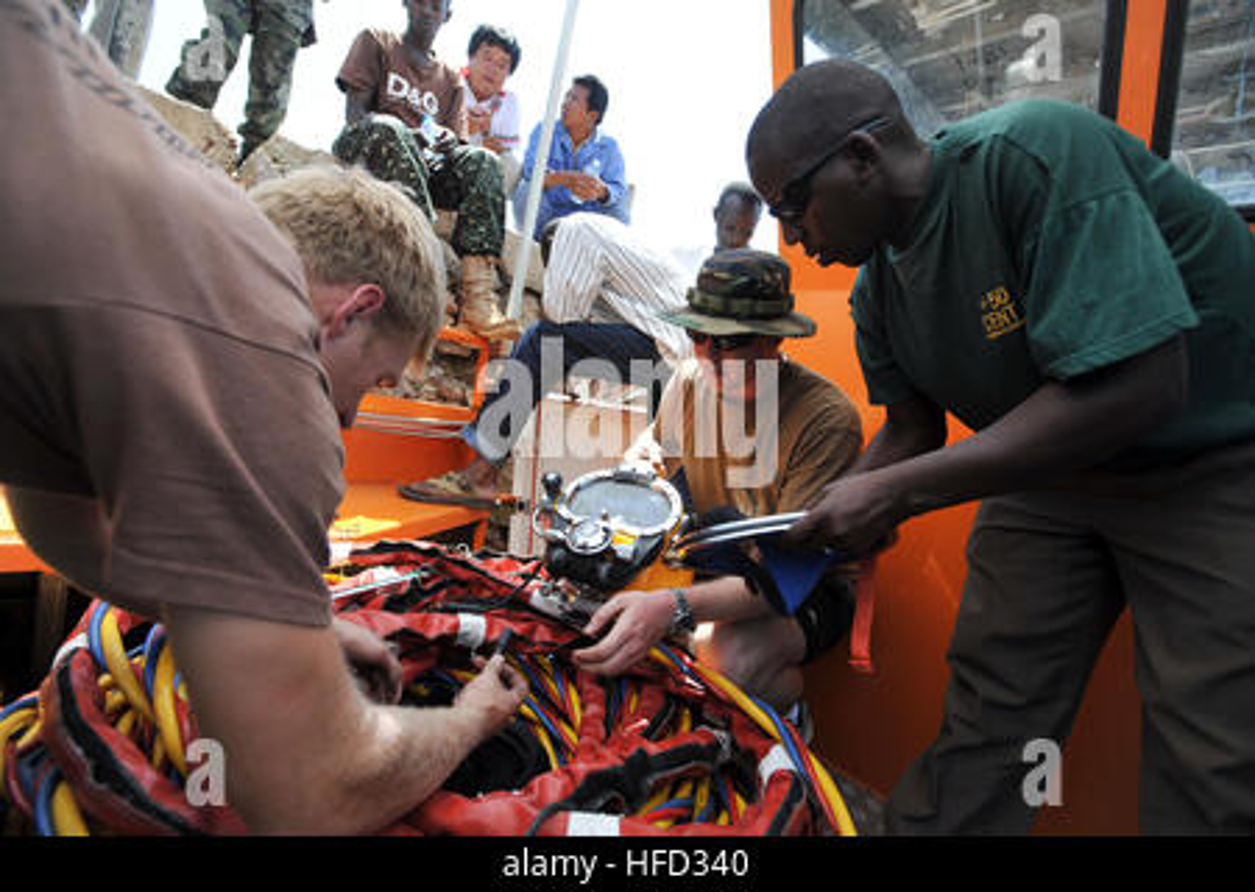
breadth of the combat boot seen at x=483, y=302:
0.11 metres.
max dimension of the camouflage boonie hat seen at x=743, y=296:
0.28 metres.
the combat boot seen at x=483, y=302 length estimate:
0.27 metres.
the camouflage trousers seen at x=433, y=182 or the camouflage boonie hat seen at x=743, y=296 farther away:
The camouflage trousers.
the sunglasses seen at x=804, y=179 depth value:
1.05 metres.
